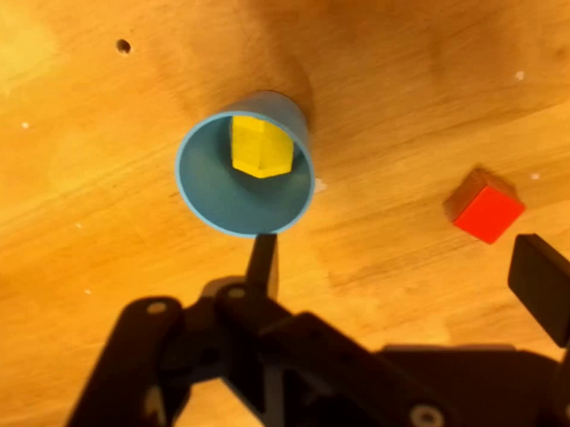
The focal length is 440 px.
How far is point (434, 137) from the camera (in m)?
0.32
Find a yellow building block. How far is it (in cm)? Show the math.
Pixel: (262, 143)
Edge pixels: (231, 146), (293, 148)
Span in the image = √((293 - 231)² + (148 - 146)²) = 62 px
Physical span ≈ 4.0 cm
Distance = focal length × physical span / span in the image = 440 × 4.0 / 62 = 28.4 cm
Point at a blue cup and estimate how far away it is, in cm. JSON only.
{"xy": [249, 205], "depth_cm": 29.8}
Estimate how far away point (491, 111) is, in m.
0.30
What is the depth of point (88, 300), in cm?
41.3
